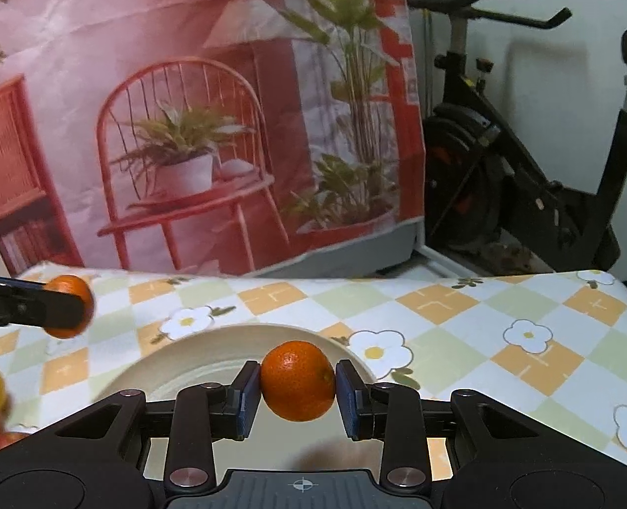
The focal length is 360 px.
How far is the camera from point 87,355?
0.995 feet

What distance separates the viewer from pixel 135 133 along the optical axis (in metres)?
0.76

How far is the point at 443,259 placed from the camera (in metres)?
1.24

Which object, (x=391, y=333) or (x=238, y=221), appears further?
(x=238, y=221)

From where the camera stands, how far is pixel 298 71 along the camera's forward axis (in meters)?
0.88

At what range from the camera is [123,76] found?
2.269 ft

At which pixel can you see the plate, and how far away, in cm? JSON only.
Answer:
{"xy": [227, 352], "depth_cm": 26.2}

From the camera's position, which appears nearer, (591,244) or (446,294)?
(446,294)

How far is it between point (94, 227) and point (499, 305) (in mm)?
851

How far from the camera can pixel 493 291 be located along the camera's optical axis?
1.035 ft

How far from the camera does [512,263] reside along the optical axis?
117.3cm

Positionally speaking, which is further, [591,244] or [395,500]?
[591,244]

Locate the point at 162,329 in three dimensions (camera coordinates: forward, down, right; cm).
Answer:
(33.2, 7.1, -14.6)

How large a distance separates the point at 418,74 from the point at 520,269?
743 millimetres

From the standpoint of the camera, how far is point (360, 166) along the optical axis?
1055mm

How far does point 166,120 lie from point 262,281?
590 millimetres

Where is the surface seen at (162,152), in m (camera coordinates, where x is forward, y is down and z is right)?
(0.801, -0.247, -0.353)

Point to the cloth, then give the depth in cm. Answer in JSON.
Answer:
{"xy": [539, 382], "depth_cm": 20.6}

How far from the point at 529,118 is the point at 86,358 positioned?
1.37m
